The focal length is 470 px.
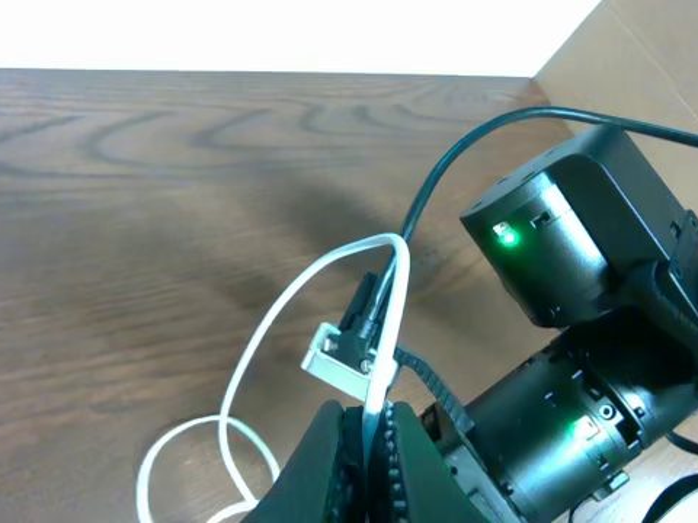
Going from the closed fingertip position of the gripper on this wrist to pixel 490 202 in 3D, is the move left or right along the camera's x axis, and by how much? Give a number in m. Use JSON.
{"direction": "right", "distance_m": 0.050}

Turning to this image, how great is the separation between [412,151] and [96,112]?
1.240 feet

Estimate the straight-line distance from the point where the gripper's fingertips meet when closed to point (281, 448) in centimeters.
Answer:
31.7

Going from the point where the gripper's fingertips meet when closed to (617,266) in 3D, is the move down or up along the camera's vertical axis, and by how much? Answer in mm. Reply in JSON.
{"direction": "up", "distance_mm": 32}

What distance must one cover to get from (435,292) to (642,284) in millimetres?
375

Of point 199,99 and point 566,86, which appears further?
point 566,86

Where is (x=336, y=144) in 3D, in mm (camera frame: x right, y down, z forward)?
(-15, -146, 590)

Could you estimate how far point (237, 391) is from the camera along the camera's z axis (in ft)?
1.29

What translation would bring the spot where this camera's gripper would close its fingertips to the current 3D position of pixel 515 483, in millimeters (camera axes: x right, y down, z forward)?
(60, 51, 81)

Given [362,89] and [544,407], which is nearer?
[544,407]

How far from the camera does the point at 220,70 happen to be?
0.57m

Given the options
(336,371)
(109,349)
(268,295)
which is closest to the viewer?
(336,371)

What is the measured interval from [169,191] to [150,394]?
0.20 metres

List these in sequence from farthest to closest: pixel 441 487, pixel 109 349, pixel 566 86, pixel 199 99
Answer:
1. pixel 566 86
2. pixel 199 99
3. pixel 109 349
4. pixel 441 487

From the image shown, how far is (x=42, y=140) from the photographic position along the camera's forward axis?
434 mm

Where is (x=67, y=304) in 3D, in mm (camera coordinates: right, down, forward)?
(-218, 33, 373)

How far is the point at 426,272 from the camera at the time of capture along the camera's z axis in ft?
1.79

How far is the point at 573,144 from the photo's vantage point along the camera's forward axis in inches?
6.75

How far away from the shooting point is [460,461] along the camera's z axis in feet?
0.54

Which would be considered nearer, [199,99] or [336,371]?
[336,371]

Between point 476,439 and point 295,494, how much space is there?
149 millimetres

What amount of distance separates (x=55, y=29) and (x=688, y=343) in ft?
1.78

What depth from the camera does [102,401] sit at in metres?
0.35

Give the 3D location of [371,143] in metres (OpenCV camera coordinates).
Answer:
(0.030, -0.156, 0.620)

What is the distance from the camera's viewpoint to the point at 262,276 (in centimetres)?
45.5

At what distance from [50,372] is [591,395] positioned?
0.35 metres

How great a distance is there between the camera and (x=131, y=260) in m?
0.41
